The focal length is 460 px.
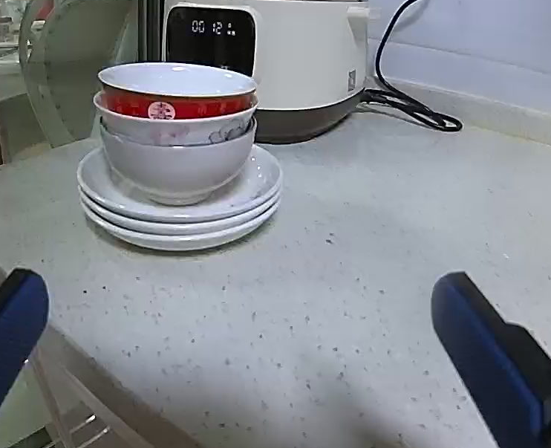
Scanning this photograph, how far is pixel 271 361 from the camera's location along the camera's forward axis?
0.189 meters

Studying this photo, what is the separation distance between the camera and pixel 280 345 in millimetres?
197

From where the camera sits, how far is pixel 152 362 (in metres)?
0.183

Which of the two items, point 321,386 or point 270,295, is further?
point 270,295

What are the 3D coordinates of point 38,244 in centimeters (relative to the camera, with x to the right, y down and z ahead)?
(-14.0, 1.6, 24.8)

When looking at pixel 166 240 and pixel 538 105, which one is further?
pixel 538 105

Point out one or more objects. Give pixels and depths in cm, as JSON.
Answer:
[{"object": "speckled countertop", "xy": [457, 215], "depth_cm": 30.3}, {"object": "red bowl", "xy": [178, 104], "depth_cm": 21.2}, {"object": "white rice cooker", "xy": [263, 30], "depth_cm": 35.3}, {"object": "white bowl", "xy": [178, 167], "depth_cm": 22.6}]

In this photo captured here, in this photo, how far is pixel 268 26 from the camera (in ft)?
1.155

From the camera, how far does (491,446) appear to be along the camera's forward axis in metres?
0.148

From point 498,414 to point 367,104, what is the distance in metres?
0.511

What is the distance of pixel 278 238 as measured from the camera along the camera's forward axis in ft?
0.890

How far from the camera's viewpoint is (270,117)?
0.392 metres

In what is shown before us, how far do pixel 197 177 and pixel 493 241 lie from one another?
19.0 centimetres

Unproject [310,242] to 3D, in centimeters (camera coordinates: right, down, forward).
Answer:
(2.1, 1.1, 27.0)

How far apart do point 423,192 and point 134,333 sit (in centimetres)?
23.5

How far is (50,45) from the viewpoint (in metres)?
0.466

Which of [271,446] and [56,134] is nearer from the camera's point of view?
[271,446]
